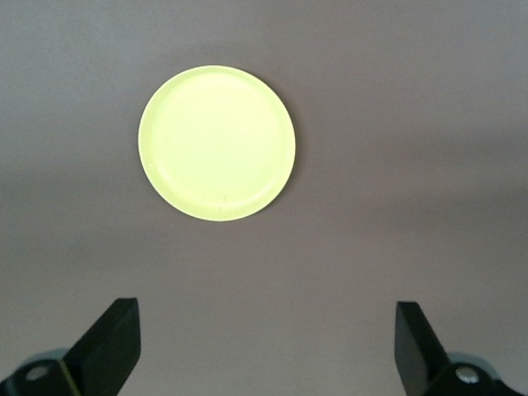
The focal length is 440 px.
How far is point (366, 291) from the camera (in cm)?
55.3
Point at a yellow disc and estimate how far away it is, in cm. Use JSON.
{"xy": [216, 138], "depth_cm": 52.9}
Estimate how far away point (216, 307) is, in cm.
56.8
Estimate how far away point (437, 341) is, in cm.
12.2
